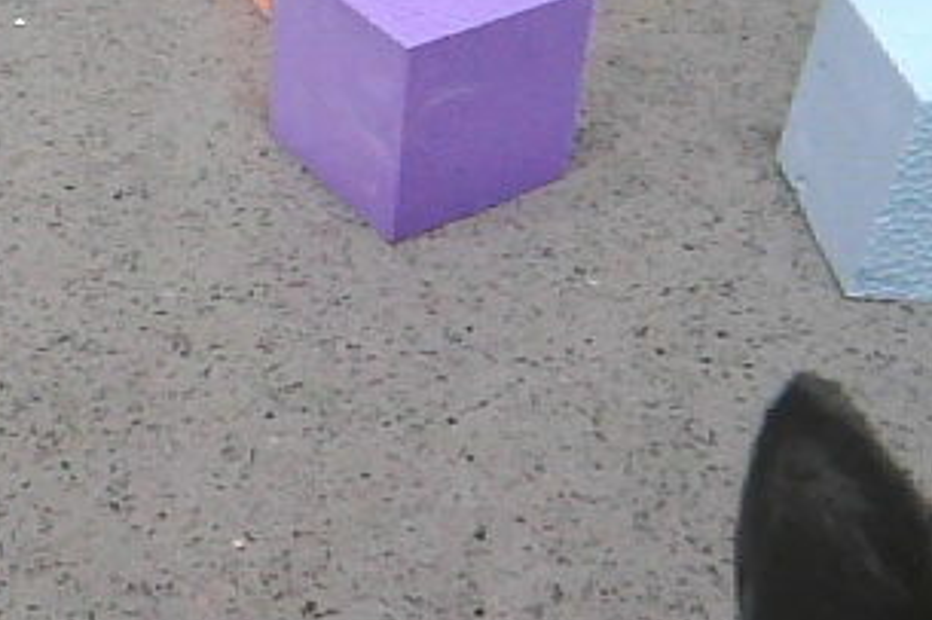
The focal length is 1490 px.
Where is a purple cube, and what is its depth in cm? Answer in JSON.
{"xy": [432, 35], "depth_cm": 35.5}
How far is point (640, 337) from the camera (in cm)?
36.0
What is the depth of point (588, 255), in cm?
38.5
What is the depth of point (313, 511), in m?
0.31
